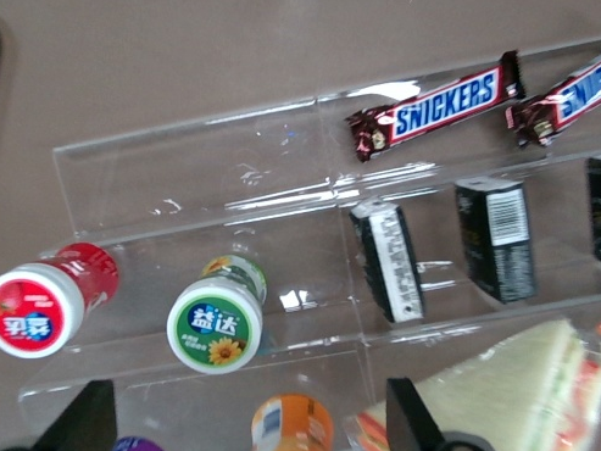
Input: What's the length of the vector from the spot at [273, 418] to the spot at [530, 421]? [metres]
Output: ~0.136 metres
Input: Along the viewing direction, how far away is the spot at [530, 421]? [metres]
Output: ~0.235 metres
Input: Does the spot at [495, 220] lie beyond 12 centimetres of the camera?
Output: Yes
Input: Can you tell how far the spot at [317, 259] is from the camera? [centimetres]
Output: ~43.1 centimetres
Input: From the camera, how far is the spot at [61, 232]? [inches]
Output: ~16.9 inches
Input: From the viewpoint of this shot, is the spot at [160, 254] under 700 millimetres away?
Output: Yes
